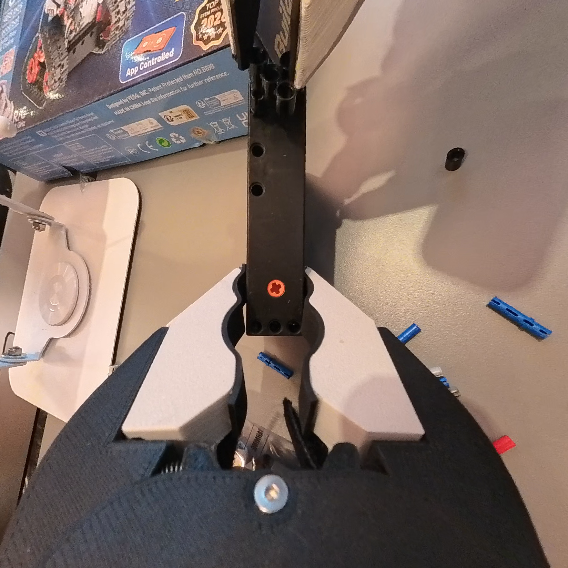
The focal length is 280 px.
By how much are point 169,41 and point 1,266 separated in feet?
1.174

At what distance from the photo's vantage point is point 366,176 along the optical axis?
0.167 m

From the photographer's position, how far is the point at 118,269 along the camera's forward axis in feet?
0.783

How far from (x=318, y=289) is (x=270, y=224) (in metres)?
0.034

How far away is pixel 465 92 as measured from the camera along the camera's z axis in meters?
0.153

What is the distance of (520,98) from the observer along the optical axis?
143 millimetres

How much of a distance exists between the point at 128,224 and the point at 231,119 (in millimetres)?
127

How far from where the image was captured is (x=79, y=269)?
25.5cm

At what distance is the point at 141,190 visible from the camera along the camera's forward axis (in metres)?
0.248

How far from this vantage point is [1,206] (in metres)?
0.923

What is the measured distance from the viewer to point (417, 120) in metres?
0.161

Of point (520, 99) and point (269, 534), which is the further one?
point (520, 99)

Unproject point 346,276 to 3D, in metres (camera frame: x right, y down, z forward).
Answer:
(0.035, -0.003, 0.162)

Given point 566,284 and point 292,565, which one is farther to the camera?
point 566,284

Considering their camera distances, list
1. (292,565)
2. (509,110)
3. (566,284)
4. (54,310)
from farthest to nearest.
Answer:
(54,310), (509,110), (566,284), (292,565)

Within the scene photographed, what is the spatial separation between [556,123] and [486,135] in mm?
25

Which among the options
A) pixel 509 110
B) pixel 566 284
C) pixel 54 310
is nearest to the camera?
pixel 566 284

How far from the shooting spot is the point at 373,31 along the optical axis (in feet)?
0.592

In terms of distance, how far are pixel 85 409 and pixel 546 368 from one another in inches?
6.66

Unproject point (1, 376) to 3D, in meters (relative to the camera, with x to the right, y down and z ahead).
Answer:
(-0.325, 0.108, 0.300)

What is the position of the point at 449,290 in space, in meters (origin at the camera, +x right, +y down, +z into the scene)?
(0.081, 0.004, 0.140)

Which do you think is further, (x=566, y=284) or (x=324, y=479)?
(x=566, y=284)

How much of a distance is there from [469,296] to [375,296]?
0.042 meters
